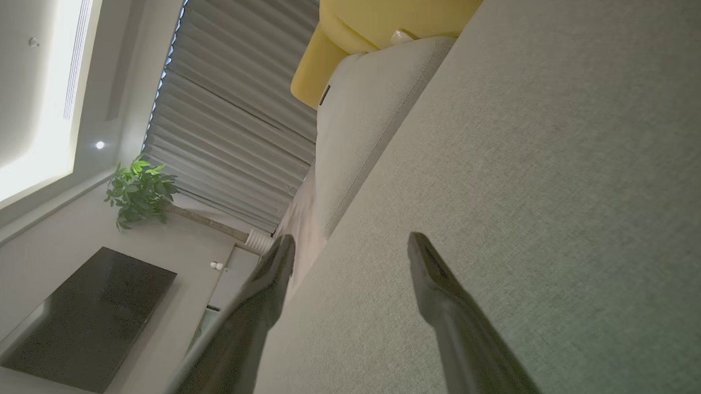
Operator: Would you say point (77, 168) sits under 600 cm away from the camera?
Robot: Yes.
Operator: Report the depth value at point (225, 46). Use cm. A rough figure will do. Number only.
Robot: 338
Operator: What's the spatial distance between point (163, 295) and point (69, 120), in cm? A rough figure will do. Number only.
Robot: 189
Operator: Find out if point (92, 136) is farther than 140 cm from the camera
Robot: Yes.
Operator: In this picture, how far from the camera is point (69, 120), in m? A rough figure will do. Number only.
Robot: 2.56
